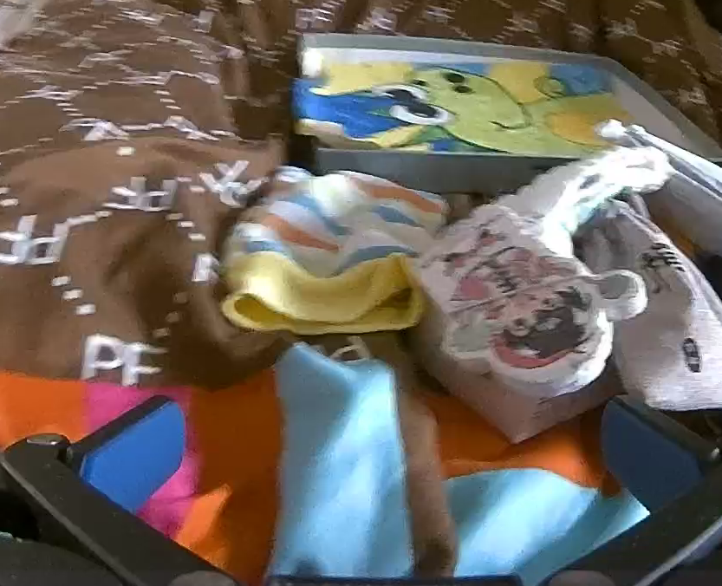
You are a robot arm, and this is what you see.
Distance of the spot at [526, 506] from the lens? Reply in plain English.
It's roughly 21.6cm from the lens.
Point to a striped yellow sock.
[330, 256]
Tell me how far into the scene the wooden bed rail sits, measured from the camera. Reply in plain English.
I don't see the wooden bed rail anywhere in the frame.
